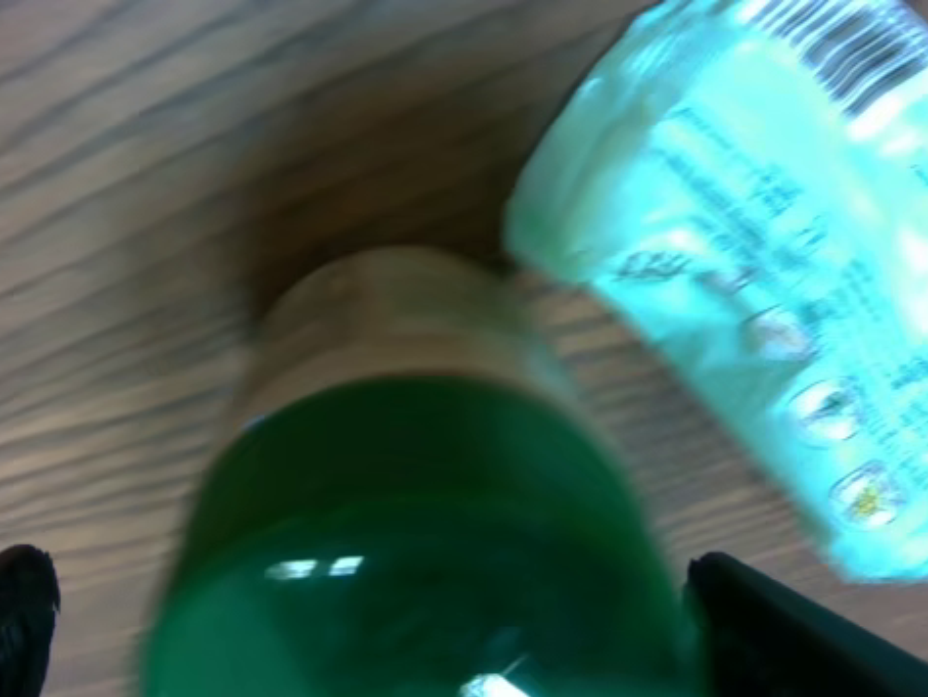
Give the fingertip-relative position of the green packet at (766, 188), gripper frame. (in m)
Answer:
0.062m right, 0.052m up and 0.032m forward.
